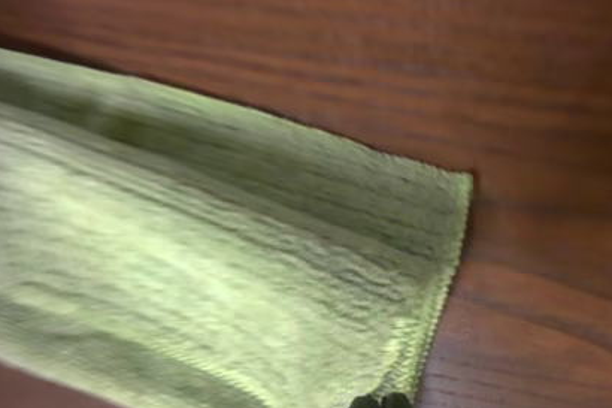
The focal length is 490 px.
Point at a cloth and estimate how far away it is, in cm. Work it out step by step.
Pixel: (170, 248)
Opposite edges: (102, 397), (194, 94)
Size in pixels = √((194 - 102)² + (397 - 94)²) = 317 px
True size ≈ 13.1 cm
Distance from the camera = focal length · true size / size in pixels = 490 · 13.1 / 317 = 20.2 cm
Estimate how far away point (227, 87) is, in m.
0.17
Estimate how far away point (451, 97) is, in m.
0.16
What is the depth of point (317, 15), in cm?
16.3
